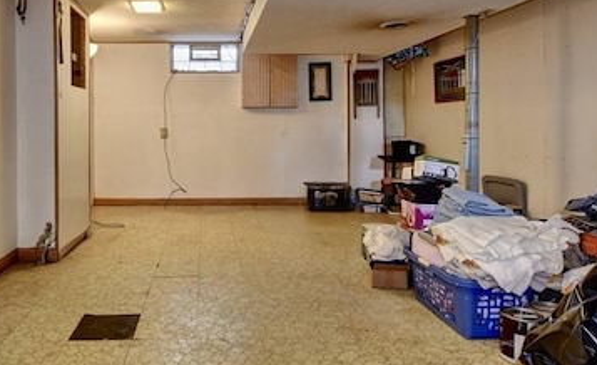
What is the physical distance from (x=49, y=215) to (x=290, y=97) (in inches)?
146

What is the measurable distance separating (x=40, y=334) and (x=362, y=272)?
7.42 ft

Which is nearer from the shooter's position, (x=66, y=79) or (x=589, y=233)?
(x=589, y=233)

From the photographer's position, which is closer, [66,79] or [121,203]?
[66,79]

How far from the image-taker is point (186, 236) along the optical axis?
4514 millimetres

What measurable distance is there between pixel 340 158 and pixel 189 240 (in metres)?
2.94

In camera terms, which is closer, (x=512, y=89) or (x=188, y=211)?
(x=512, y=89)

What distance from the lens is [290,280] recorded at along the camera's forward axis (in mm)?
3324

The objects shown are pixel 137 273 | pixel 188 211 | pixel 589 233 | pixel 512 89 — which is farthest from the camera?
pixel 188 211

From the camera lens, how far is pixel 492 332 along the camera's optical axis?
2.56 meters

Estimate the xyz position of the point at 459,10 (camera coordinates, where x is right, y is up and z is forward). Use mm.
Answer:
(1183, 1316, 3644)

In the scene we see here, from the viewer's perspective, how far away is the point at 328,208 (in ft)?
20.4

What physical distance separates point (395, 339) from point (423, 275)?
0.59 meters

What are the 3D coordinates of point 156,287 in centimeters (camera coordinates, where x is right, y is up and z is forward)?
(-100, -72, 304)

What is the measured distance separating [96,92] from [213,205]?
2.30 meters

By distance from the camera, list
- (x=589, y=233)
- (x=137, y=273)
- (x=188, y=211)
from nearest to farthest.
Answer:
1. (x=589, y=233)
2. (x=137, y=273)
3. (x=188, y=211)

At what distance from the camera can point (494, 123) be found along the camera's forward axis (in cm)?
448

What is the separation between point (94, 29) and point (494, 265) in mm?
4768

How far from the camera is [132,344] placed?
7.26ft

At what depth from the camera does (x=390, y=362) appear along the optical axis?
224 cm

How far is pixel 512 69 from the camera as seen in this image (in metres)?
4.20

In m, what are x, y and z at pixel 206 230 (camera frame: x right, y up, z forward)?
(-1.03, -0.52, 4.85)

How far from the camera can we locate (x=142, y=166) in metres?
6.15
